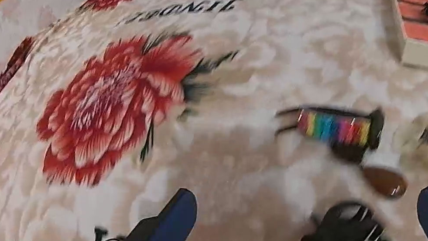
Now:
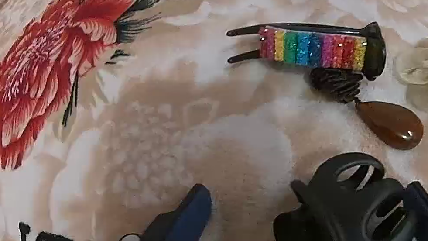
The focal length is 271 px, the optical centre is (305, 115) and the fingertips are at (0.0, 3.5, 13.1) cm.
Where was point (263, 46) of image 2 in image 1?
[299, 124]
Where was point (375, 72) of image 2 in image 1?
[374, 146]
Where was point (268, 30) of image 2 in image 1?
[304, 113]
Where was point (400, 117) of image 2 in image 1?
[390, 177]
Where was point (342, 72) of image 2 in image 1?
[351, 147]
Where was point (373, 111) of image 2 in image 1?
[371, 172]
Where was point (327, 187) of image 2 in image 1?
[333, 220]
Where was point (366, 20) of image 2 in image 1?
[376, 101]
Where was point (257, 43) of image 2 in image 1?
[295, 121]
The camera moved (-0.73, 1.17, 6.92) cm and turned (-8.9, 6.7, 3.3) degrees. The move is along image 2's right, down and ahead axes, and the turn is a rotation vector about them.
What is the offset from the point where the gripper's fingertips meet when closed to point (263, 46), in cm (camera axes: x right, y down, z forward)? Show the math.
In image 1: (299, 124)
Lens distortion: small
Without the rotation = (299, 124) rotated by (8.9, -6.7, -3.3) degrees = (266, 83)
Parallax in y = 83 - 46 = 37 px
Pixels from centre = 83 - 115 = -32 px
Depth = (focal length · move down - pixels from centre · move ahead) / parallax = (271 · 1.17 - (-32) · 6.92) / 37 = (317.07 - (-221.44)) / 37 = 538.51 / 37 = 14.6 cm
Right of the camera = (x - centre x) · depth / focal length = (263 - 305) · 14.6 / 271 = -2.3 cm
Down from the camera = (y - centre y) · depth / focal length = (46 - 115) · 14.6 / 271 = -3.7 cm
Offset = (right, down, depth) - fingertips = (-2.3, -3.7, 14.6) - (0.0, 3.5, 13.1) = (-2.3, -7.2, 1.5) cm
Between the fingers? no
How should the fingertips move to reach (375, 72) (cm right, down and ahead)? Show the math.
In image 1: (374, 146)
Lens distortion: small
Without the rotation = (374, 146) rotated by (8.9, -6.7, -3.3) degrees = (341, 101)
Parallax in x = 341 - 375 = -34 px
Pixels from centre = 341 - 305 = 36 px
Depth = (focal length · move right - pixels from centre · move ahead) / parallax = (271 · (-0.73) - 36 · 6.92) / (-34) = (-197.83 - 249.12) / (-34) = -446.95 / (-34) = 13.1 cm
Right of the camera ≈ 3.5 cm
Down from the camera ≈ -2.2 cm
Offset = (right, down, depth) - fingertips = (3.5, -2.2, 13.1) - (0.0, 3.5, 13.1) = (3.5, -5.7, 0.0) cm
Between the fingers? no
